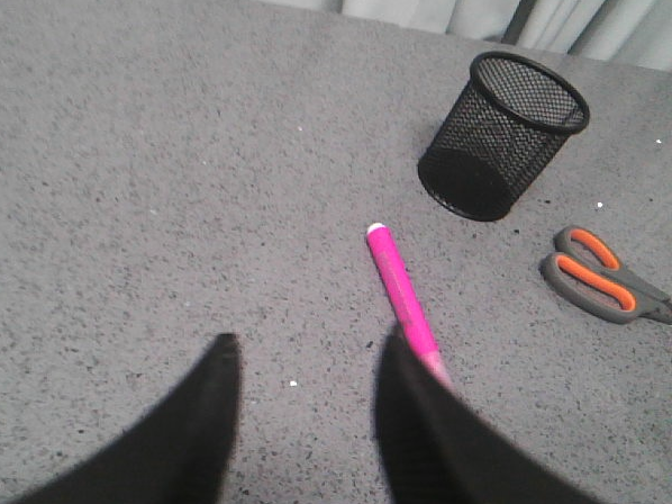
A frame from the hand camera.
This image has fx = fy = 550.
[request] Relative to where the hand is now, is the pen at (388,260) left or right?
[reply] Right.
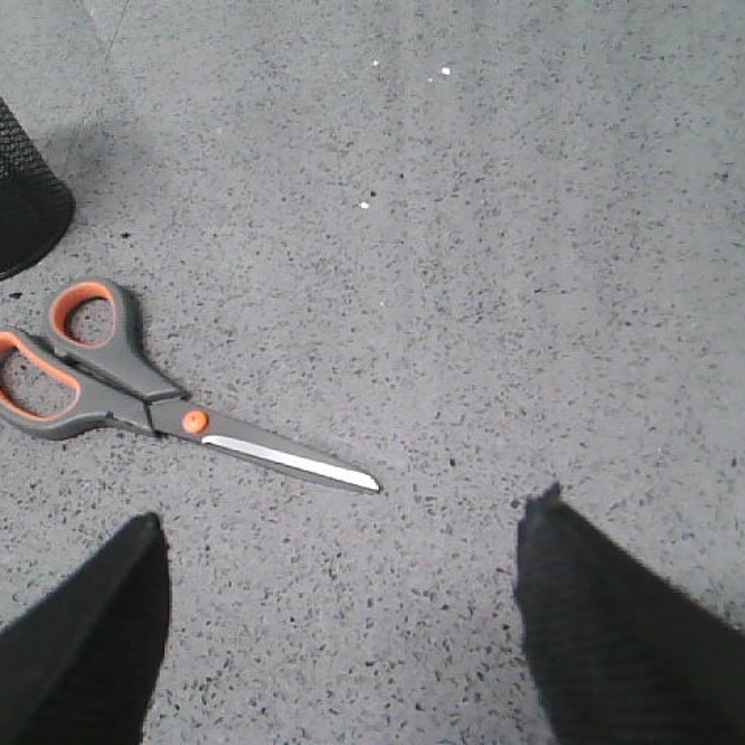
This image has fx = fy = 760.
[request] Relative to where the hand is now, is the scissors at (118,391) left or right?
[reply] Left.
